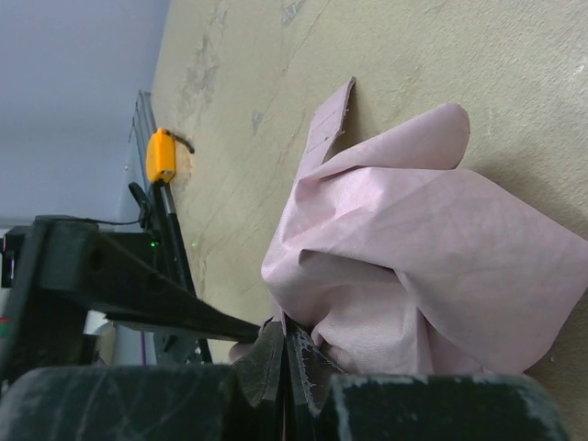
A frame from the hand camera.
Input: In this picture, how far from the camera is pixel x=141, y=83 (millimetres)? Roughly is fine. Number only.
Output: 602
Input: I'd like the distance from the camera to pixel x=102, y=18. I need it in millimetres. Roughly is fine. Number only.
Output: 520
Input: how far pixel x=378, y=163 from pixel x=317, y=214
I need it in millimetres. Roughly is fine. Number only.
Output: 22
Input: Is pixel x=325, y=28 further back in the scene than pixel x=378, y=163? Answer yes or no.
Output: Yes
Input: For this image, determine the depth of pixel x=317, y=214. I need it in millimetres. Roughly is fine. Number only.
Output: 112
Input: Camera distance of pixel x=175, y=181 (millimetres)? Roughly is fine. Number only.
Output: 448
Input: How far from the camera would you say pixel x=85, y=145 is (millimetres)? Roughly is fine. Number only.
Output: 643
